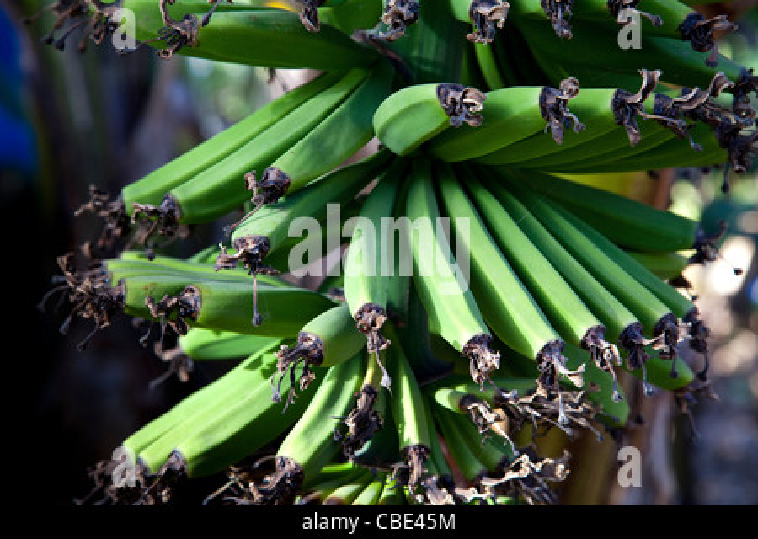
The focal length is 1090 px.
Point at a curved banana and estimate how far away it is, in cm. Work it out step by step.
Pixel: (425, 113)
Edges: (374, 130), (484, 95)
Size in pixels = sqrt((484 - 374)^2 + (130 - 95)^2) = 115 px
Physical size: about 6.1 cm
Depth = focal length * physical size / size in pixels = 1090 * 6.1 / 115 = 57.8 cm
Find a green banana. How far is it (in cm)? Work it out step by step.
Pixel: (246, 159)
Edges: (159, 228), (366, 74)
Size in pixels = sqrt((366 - 159)^2 + (228 - 74)^2) = 258 px
Physical size: about 14.9 cm
Depth = focal length * physical size / size in pixels = 1090 * 14.9 / 258 = 62.9 cm
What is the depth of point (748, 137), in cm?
61.6
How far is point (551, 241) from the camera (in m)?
0.64
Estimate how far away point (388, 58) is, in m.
0.66
